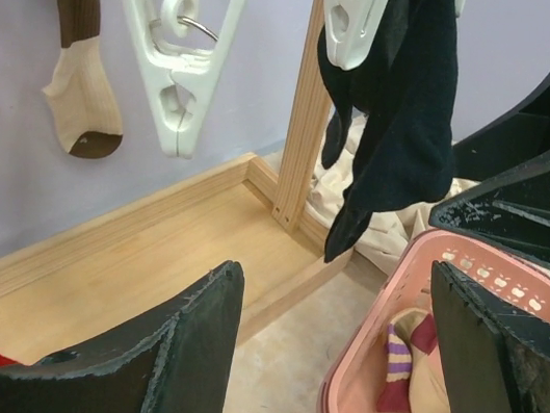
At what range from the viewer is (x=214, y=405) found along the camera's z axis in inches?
4.57

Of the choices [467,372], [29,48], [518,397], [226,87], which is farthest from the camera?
[226,87]

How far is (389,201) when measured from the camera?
0.226 metres

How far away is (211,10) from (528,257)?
20.80 inches

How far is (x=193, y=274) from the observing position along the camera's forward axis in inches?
24.57

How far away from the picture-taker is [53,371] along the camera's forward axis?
0.211 feet

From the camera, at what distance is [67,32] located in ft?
1.584

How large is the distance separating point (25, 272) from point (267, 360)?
0.308m

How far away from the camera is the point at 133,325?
0.317 feet

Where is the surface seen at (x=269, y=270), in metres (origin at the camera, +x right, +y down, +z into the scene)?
(-0.005, 0.091, 0.639)

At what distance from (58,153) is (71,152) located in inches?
0.79

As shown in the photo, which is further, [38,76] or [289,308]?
[289,308]

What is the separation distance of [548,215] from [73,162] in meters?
0.575

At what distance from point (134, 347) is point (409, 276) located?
0.477 meters

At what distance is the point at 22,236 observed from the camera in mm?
640

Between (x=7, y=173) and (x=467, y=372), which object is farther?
(x=7, y=173)

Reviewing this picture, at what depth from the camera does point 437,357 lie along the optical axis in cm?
51.2

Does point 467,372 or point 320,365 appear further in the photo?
point 320,365

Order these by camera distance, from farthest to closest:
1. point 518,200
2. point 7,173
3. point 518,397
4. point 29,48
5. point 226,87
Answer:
point 226,87, point 7,173, point 29,48, point 518,200, point 518,397

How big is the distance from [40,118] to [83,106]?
5.2cm

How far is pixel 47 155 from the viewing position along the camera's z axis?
0.594 meters

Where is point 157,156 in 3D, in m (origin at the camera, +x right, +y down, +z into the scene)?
(-0.174, -0.075, 0.709)

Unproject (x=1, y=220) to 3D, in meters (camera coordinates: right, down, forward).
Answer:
(-0.337, 0.017, 0.607)
